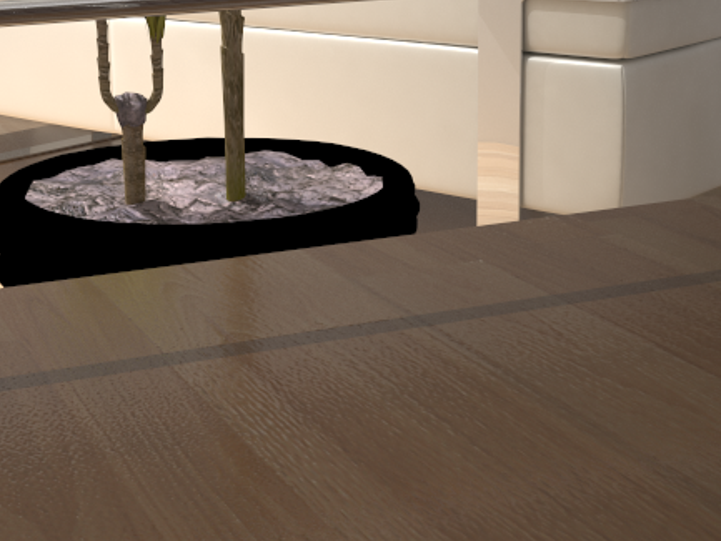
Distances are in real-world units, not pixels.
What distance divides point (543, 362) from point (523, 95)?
50.0 inches

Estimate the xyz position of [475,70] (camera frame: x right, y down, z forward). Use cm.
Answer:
(14, -24, 179)

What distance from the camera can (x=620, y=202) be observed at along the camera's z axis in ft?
5.61

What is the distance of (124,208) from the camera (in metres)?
1.22

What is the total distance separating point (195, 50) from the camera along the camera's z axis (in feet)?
6.85

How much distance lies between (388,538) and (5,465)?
118mm

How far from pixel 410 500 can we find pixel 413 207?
0.87 m

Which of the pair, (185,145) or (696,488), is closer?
(696,488)

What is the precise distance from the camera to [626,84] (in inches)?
65.8

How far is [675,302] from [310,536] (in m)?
0.24

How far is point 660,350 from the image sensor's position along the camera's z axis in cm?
52

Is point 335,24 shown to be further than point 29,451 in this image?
Yes

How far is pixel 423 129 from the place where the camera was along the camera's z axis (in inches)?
73.1

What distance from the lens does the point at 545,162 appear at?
175 centimetres

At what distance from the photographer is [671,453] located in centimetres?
44

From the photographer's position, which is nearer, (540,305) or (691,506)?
(691,506)

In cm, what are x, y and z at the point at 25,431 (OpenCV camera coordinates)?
(-10, 5, 45)

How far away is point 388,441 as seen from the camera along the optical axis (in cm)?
44

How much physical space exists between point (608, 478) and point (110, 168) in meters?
1.01

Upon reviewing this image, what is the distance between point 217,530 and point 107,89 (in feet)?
2.88

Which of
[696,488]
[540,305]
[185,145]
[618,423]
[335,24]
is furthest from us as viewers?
[335,24]

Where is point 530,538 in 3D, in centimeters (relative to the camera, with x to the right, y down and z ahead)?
(4, 7, 39)

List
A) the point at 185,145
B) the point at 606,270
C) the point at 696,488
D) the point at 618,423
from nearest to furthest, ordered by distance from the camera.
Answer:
1. the point at 696,488
2. the point at 618,423
3. the point at 606,270
4. the point at 185,145
